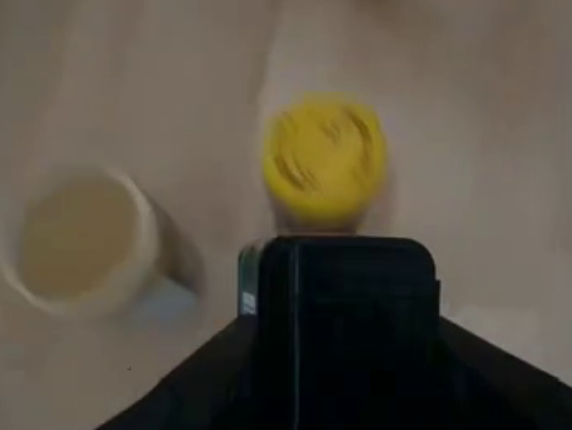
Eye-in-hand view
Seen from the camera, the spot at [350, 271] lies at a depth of 0.089 metres.
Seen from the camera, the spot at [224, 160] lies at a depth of 0.318 metres.
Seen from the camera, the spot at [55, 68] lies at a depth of 0.337 metres.
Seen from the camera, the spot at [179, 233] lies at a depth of 0.309 metres.
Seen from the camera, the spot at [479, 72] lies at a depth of 0.324 metres.
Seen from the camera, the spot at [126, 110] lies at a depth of 0.328 metres.
